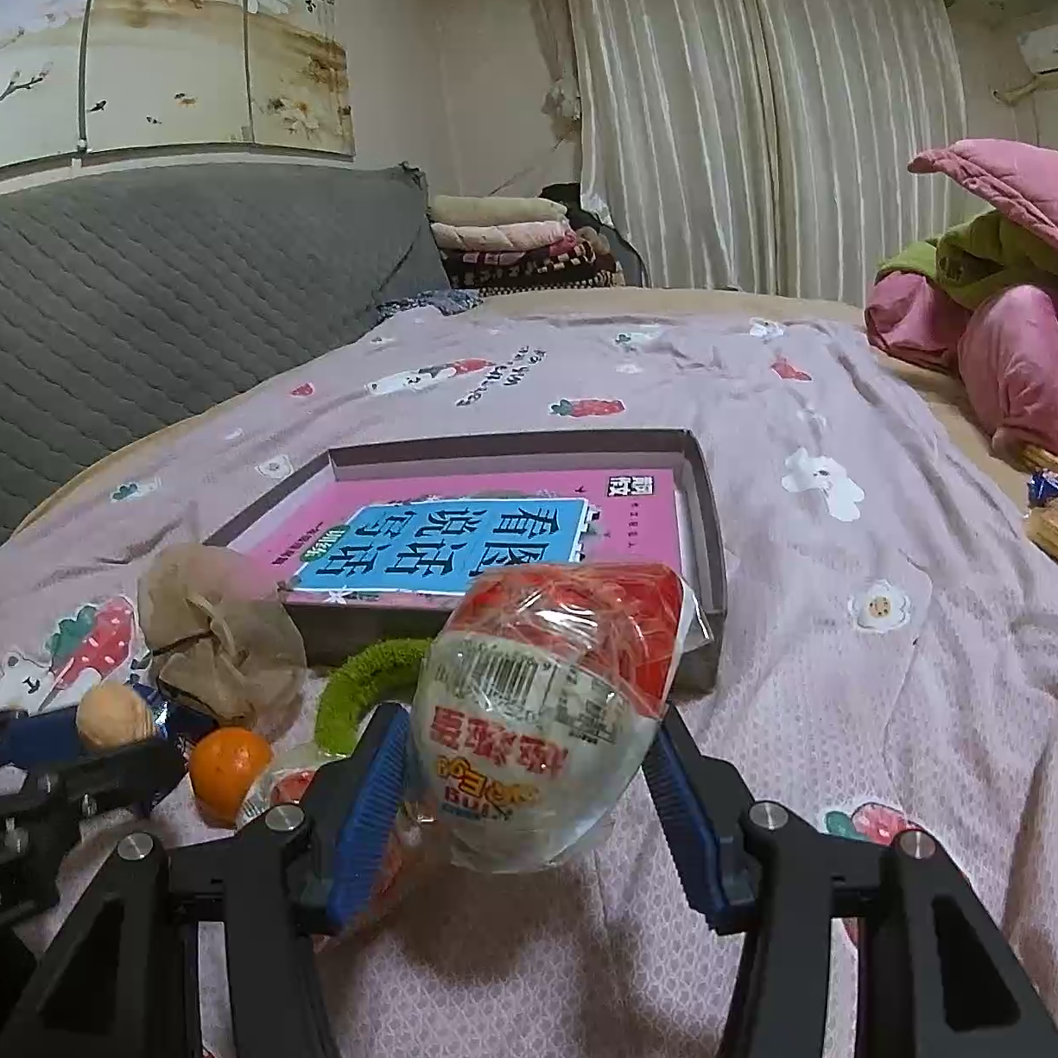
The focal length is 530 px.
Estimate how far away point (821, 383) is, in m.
0.53
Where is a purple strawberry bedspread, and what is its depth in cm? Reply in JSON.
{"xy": [921, 663], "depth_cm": 19.0}
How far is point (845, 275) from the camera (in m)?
2.04
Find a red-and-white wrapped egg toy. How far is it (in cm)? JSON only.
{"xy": [548, 714], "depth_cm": 9.0}
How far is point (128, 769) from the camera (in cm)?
11.0
